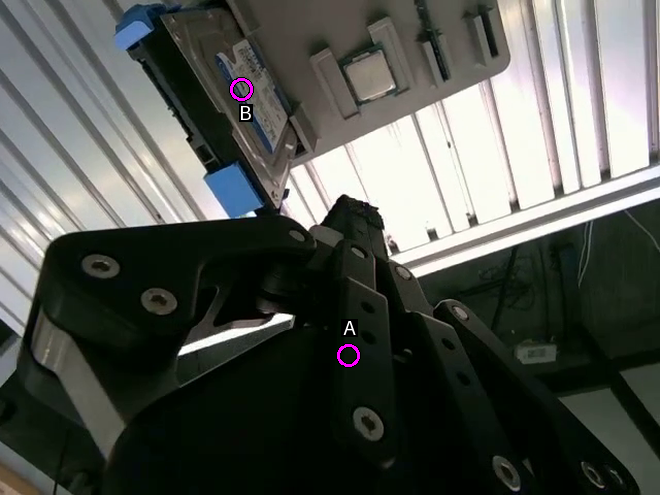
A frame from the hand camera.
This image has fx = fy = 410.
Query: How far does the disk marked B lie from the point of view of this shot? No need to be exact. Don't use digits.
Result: Twenty-three centimetres.
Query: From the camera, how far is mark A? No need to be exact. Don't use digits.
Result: Eight centimetres.
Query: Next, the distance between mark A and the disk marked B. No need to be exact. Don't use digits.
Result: Nineteen centimetres.
